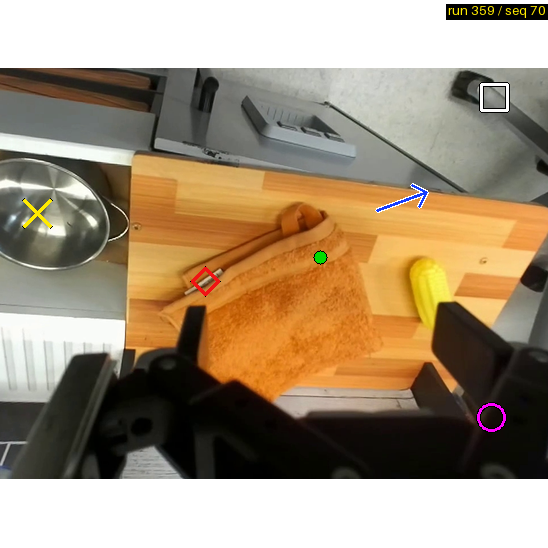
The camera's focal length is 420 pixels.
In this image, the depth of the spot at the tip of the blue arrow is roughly 38.6 centimetres.
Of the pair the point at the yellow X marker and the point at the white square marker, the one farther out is the point at the white square marker.
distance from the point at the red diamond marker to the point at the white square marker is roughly 83.9 centimetres
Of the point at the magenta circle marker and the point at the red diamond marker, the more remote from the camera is the point at the red diamond marker.
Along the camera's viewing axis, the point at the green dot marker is 36.8 centimetres out.
